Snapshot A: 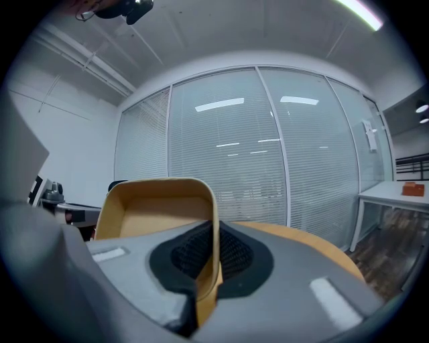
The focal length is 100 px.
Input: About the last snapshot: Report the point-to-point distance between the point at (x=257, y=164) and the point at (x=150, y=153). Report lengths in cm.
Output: 116.0 cm
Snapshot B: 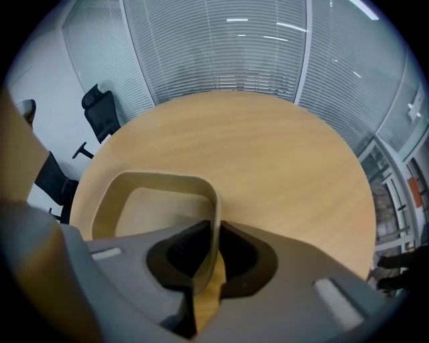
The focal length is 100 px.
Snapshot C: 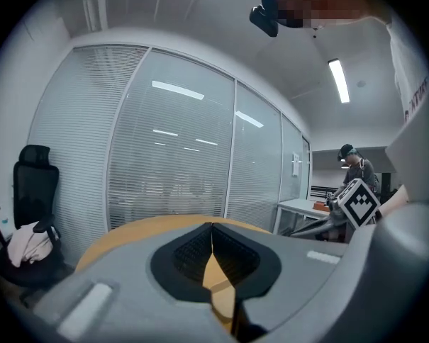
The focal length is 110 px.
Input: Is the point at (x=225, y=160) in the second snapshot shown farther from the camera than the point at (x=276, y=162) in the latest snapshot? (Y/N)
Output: N
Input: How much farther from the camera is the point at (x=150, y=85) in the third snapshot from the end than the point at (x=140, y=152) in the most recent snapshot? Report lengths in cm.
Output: 45.4 cm
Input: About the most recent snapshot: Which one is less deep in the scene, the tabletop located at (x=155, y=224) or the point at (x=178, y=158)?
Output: the tabletop located at (x=155, y=224)
